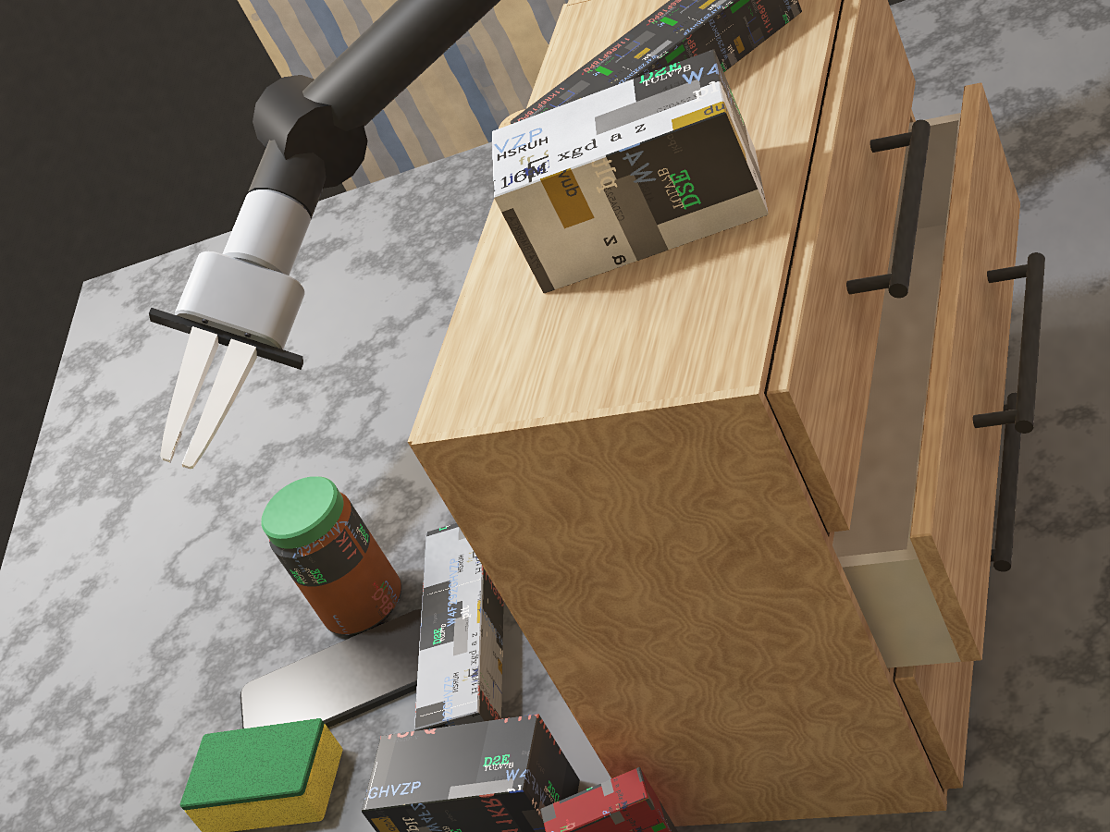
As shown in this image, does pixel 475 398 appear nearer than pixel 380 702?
Yes

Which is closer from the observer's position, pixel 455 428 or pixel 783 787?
pixel 455 428

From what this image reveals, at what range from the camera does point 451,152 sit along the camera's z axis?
3469 millimetres

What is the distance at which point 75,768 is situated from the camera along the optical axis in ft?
5.289

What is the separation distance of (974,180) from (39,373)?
2733 mm

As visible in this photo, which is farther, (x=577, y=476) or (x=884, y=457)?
(x=884, y=457)

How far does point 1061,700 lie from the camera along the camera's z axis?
1297 mm

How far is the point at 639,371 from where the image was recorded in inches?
43.56

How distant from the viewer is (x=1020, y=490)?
1438mm

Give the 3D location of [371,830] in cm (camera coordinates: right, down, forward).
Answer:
(-12.6, 28.5, 144.4)

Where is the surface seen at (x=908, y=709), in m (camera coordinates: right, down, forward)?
(0.207, 0.171, 1.225)

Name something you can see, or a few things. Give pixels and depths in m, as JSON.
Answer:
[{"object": "box", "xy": [627, 173], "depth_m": 1.140}]

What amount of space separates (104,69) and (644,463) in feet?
12.289

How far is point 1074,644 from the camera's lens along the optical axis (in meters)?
1.325

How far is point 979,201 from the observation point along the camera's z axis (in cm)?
133.7

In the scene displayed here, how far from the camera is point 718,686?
1231 millimetres

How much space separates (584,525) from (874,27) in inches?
15.58

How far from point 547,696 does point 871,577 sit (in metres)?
0.381
